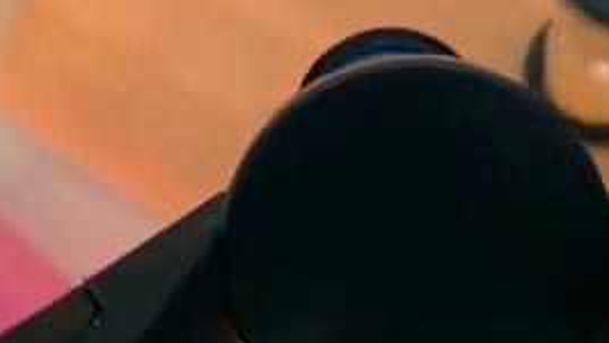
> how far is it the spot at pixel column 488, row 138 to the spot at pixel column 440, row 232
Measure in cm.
1.2
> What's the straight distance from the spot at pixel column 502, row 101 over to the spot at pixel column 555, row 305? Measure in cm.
2.4
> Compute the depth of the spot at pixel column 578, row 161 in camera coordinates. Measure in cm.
8.2
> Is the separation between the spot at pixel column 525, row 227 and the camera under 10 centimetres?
yes
